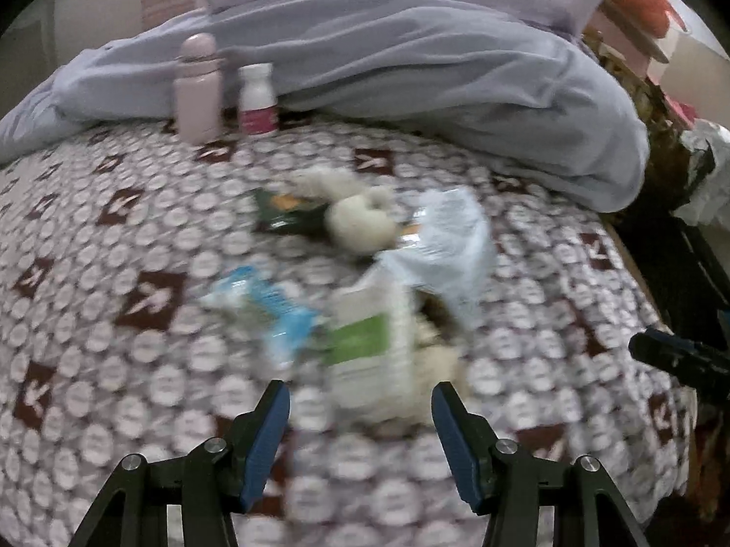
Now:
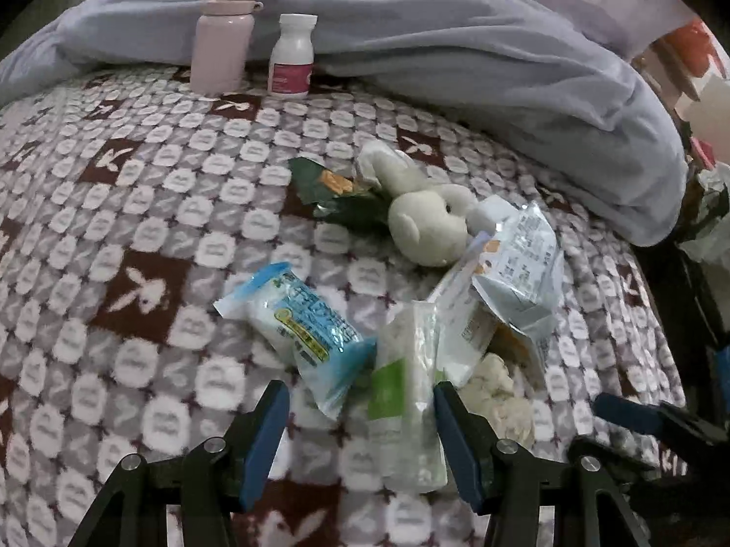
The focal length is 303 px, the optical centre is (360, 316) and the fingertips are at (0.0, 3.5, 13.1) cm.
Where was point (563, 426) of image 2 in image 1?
[513, 381]
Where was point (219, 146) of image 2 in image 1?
[205, 186]
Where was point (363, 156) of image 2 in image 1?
[304, 177]
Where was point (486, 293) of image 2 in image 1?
[409, 267]
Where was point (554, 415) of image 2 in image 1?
[501, 372]
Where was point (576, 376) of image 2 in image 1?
[528, 336]
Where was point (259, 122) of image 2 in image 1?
[235, 163]
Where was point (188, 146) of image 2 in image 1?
[181, 189]
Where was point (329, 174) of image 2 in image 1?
[281, 196]
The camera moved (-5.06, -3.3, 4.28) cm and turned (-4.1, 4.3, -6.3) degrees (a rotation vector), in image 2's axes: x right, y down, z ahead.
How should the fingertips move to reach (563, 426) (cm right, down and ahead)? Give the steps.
Match in image 1: (513, 381)
Lens distortion: too large to triangulate
Depth by eye ≈ 16.8 cm
Right of the camera ≈ 14.5 cm
Down from the camera ≈ 7.8 cm
From the fingertips = (right, down, depth) - fingertips = (14.5, 7.8, 16.8) - (0.0, 3.5, 13.1) = (14.5, 4.3, 3.7) cm
Between the fingers? no
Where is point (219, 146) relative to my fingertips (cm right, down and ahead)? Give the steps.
Match in image 1: (205, 186)
Lens distortion: too large to triangulate
Depth by eye ≈ 20.7 cm
Right of the camera ≈ -11.9 cm
Down from the camera ≈ -14.4 cm
From the fingertips = (right, down, depth) - fingertips = (-11.9, -14.4, 20.7) - (0.0, 3.5, 13.1) = (-11.9, -17.9, 7.6) cm
Between the fingers? no
